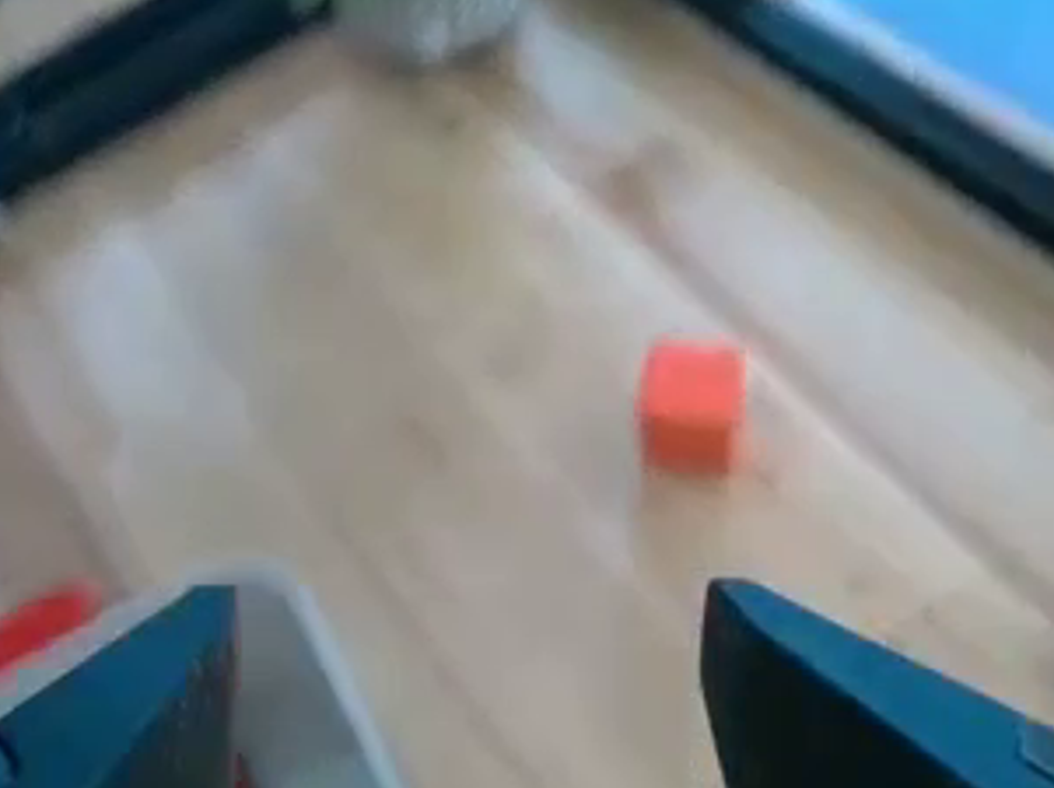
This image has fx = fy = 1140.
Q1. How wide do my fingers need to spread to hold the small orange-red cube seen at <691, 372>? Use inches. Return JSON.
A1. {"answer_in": 1.2}

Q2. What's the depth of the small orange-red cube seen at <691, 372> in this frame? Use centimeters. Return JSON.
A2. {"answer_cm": 36.5}

